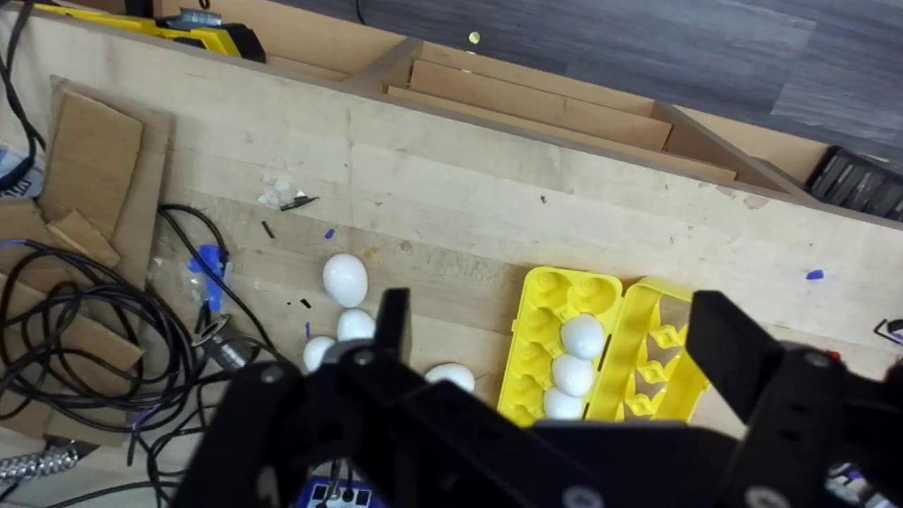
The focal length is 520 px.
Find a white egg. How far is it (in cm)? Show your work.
Pixel: (343, 270)
Edge pixels: (345, 253), (345, 306)
Size in pixels = 306 − 253 = 53 px
Actual size ≈ 5.8 cm
Distance from the camera = focal length × actual size / size in pixels = 520 × 5.8 / 53 = 56.9 cm
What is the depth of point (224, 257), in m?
0.569
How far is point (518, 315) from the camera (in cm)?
55.3
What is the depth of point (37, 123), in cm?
51.3
